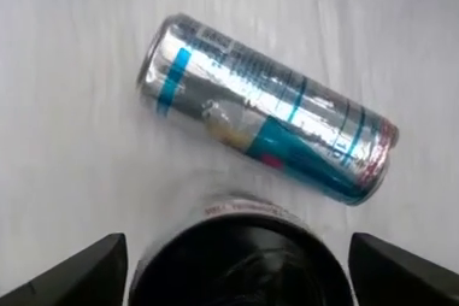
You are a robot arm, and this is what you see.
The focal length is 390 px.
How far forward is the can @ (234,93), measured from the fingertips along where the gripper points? 0.102 meters
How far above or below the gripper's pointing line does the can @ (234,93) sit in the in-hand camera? 0.031 meters up
